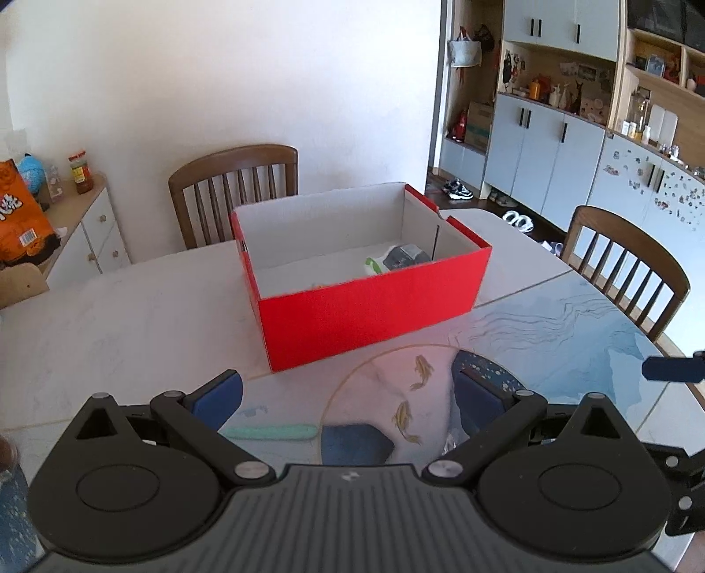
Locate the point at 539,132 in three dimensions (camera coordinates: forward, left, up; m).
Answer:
(1.841, -1.347, 1.140)

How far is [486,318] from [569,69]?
255.9cm

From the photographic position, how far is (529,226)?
218.3 centimetres

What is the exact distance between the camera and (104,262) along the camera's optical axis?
783 mm

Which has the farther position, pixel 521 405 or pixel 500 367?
pixel 500 367

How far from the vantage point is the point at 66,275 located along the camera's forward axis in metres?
0.533

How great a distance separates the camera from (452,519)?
44 mm

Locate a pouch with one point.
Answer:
(396, 260)

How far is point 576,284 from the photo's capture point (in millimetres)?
499

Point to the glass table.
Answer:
(572, 335)

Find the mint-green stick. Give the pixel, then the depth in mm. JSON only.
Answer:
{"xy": [269, 431], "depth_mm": 294}

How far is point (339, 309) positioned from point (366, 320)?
4.2 cm

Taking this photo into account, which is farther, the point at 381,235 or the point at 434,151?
the point at 434,151

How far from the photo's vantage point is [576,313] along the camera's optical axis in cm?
43.6

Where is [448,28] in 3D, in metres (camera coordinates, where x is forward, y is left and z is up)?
(2.141, -0.894, 2.375)

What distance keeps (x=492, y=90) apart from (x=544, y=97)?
0.499m

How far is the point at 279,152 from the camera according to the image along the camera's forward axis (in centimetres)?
102.2

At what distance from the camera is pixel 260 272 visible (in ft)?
1.609

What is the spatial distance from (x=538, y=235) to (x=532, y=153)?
0.618 m

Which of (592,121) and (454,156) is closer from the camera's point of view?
(592,121)
